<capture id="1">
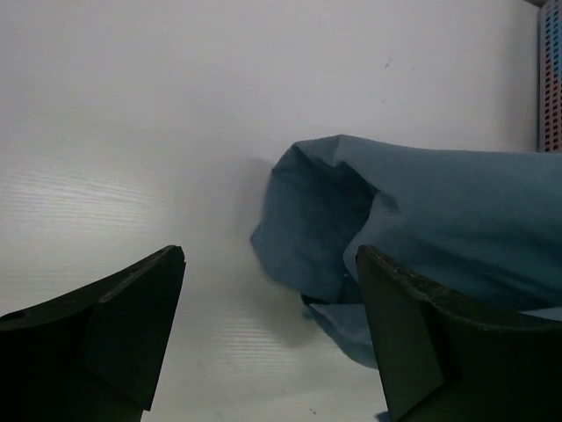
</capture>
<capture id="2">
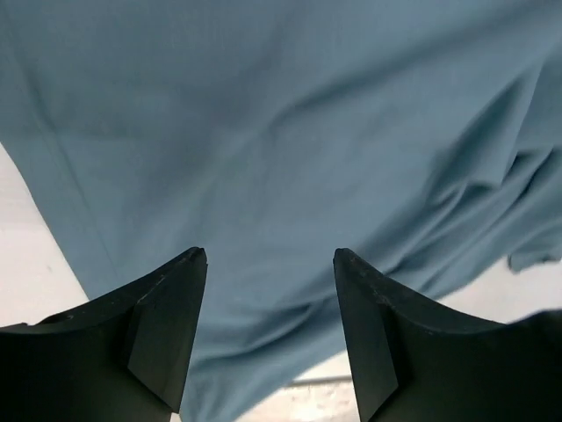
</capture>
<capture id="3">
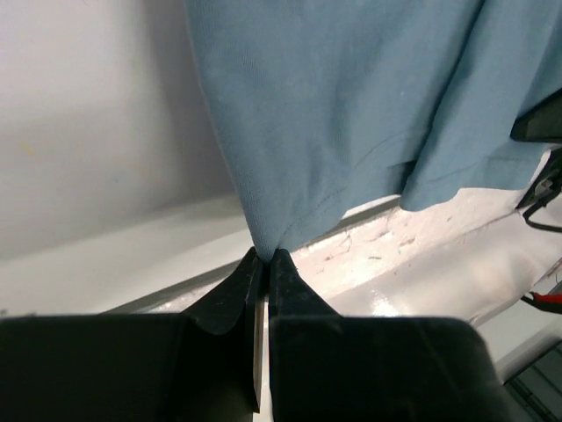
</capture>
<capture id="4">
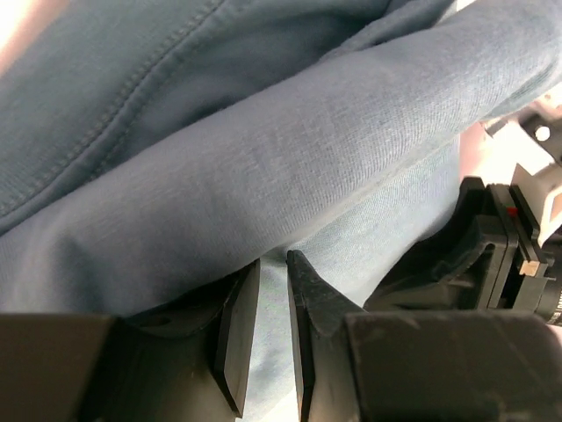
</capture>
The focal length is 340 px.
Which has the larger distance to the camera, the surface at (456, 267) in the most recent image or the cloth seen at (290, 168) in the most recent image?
surface at (456, 267) in the most recent image
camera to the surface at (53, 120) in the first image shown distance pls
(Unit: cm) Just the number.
31.1
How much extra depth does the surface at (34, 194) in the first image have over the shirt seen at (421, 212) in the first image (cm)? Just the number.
7.7
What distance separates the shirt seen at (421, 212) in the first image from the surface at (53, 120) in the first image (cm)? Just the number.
32.5
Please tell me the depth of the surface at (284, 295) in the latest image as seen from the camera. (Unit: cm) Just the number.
15.2
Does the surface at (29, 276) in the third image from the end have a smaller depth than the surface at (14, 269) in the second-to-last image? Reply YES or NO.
NO
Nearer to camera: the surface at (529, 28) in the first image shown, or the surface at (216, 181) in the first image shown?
surface at (216, 181) in the first image shown
